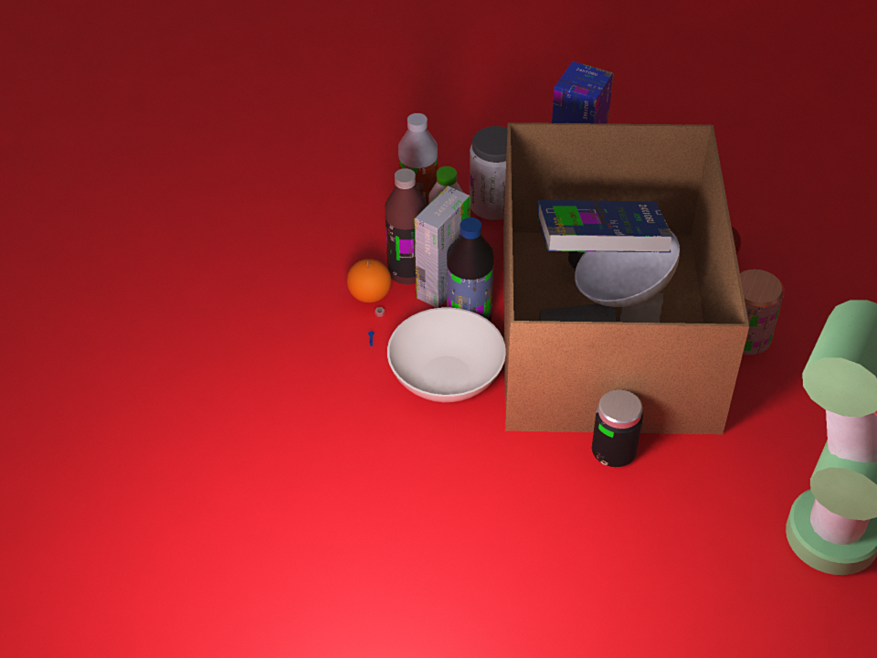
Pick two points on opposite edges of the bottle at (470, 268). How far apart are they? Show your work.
Physical size ≈ 6.5 cm
Opposite edges: (447, 268), (493, 269)
Apparent size = √((493 − 447)² + (269 − 268)²) = 46 px
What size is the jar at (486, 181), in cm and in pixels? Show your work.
Physical size ≈ 14.5 cm
Opposite edges: (485, 217), (489, 127)
Apparent size = √((489 − 485)² + (217 − 127)²) = 90 px
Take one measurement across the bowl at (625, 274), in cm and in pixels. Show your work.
Physical size ≈ 14.5 cm
Opposite edges: (577, 285), (677, 263)
Apparent size = √((677 − 577)² + (285 − 263)²) = 102 px
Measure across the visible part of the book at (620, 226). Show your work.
Physical size ≈ 17.9 cm
Opposite edges: (540, 226), (668, 226)
Apparent size = 668 − 540 = 128 px
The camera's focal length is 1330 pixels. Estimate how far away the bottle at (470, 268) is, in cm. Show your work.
Distance = focal length × physical size / apparent size = 1330 × 6.5 / 46 = 187.9 cm
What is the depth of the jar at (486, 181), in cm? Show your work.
Distance = focal length × physical size / apparent size = 1330 × 14.5 / 90 = 214.3 cm
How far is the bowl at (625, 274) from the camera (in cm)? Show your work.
Distance = focal length × physical size / apparent size = 1330 × 14.5 / 102 = 189.1 cm
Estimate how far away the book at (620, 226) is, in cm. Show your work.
Distance = focal length × physical size / apparent size = 1330 × 17.9 / 128 = 186.0 cm
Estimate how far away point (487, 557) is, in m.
1.701
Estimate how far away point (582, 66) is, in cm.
207.1
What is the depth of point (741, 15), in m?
2.505
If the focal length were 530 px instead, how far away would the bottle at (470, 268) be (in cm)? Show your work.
Distance = focal length × physical size / apparent size = 530 × 6.5 / 46 = 74.9 cm
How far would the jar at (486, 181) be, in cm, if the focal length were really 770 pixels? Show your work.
Distance = focal length × physical size / apparent size = 770 × 14.5 / 90 = 124.1 cm
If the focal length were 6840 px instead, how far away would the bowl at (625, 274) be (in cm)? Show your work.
Distance = focal length × physical size / apparent size = 6840 × 14.5 / 102 = 972.4 cm
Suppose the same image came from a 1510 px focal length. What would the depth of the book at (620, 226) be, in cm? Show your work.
Distance = focal length × physical size / apparent size = 1510 × 17.9 / 128 = 211.2 cm
